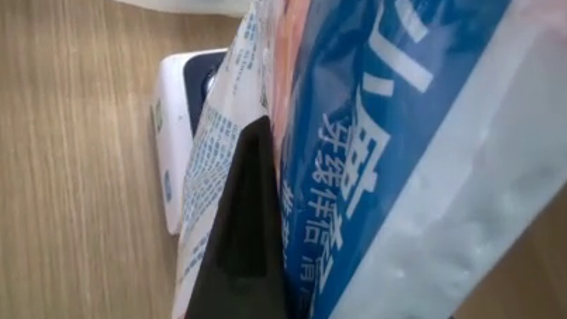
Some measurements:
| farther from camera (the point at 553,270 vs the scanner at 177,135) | The point at 553,270. |
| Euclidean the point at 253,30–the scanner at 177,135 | 13.1 cm. |
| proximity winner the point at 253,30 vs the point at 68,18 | The point at 253,30. |
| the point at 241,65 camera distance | 14.0 cm. |
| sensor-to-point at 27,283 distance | 24.5 cm. |
